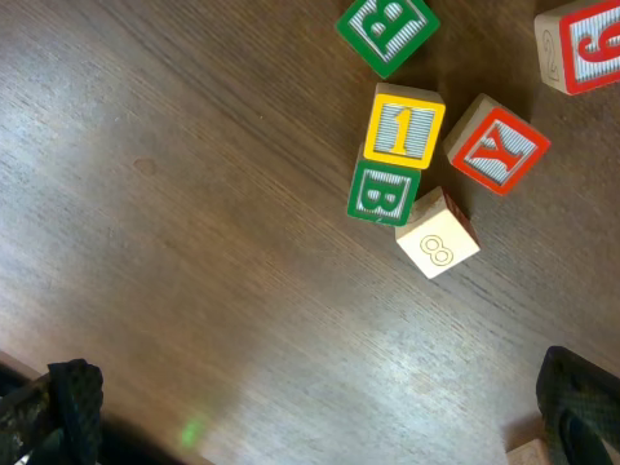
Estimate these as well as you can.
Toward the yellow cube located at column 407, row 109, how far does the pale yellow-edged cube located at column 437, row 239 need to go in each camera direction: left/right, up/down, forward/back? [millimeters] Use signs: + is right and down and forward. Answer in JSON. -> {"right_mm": -21, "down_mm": -57, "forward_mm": -26}
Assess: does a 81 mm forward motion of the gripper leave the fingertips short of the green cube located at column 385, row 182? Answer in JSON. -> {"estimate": true}
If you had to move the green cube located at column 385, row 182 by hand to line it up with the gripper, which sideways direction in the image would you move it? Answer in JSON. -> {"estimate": "left"}
